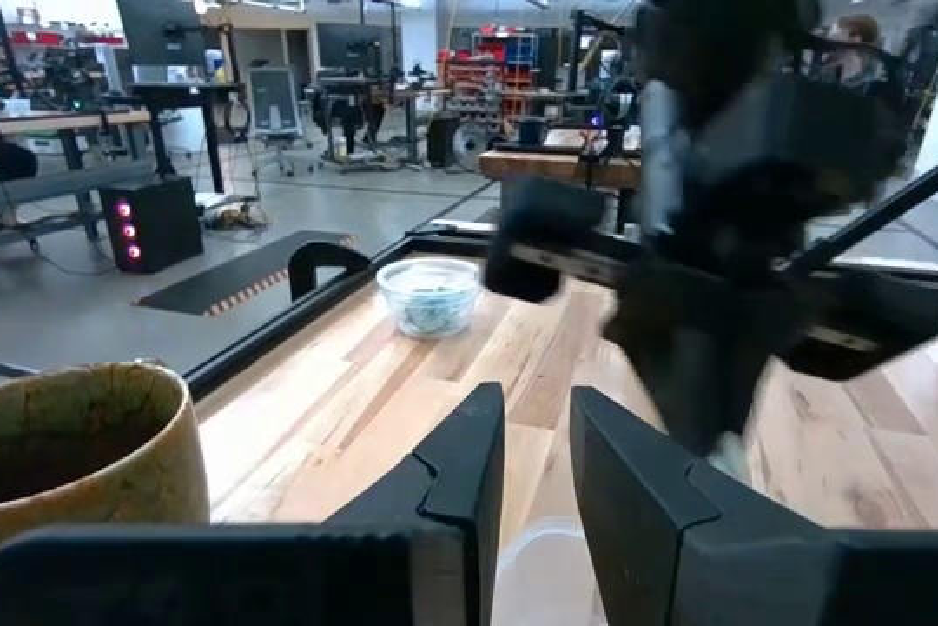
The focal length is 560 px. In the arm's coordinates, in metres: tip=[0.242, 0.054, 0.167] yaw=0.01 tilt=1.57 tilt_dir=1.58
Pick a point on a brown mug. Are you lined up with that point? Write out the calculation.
Brown mug: at (65, 449)
Going straight down, the gripper lands: below the picture
Gap right in the picture ≈ -0.203 m
Gap up in the picture ≈ 0.119 m
Picture right, in the arm's axes = (cos(yaw), sin(yaw)) = (cos(0.01), sin(0.01)) = (1.000, 0.010)
Picture up, in the arm's axes = (-sin(yaw), cos(yaw)) = (-0.010, 1.000)
Move = gap right × picture right + gap up × picture up = -0.203 × (1.000, 0.010) + 0.119 × (-0.010, 1.000) = (-0.204, 0.117) m
Goal = tip + move = (0.242, 0.054) + (-0.204, 0.117) = (0.038, 0.171) m
Length of the move = √((-0.204)² + 0.117²) = 0.235 m
Lined up (within 0.02 m)? 0.235 ≥ 0.02, so no
